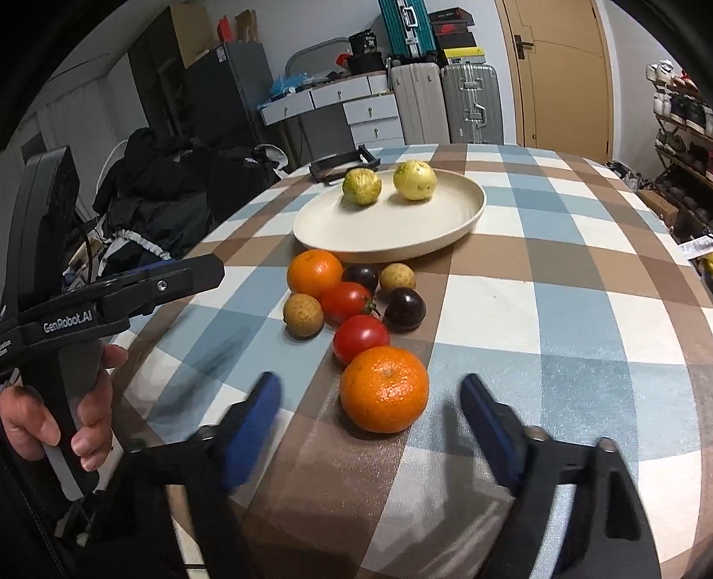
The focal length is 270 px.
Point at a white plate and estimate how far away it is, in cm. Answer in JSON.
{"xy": [392, 230], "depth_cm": 26.0}
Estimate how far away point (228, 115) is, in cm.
151.4
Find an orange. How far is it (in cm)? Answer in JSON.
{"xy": [384, 382], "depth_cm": 11.1}
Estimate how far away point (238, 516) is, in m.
0.102
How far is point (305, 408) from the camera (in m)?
0.146
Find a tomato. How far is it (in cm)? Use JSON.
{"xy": [362, 332], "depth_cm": 14.3}
